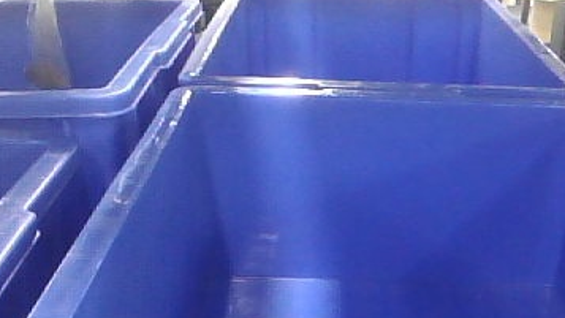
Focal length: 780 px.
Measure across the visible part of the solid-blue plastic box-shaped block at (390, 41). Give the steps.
Real size ≈ 34.4 cm
Edges: (203, 34), (546, 47)
Apparent size = √((546 - 203)² + (47 - 34)²) = 343 px
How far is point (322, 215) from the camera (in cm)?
65.1
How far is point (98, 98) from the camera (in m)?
0.507
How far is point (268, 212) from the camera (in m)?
0.647
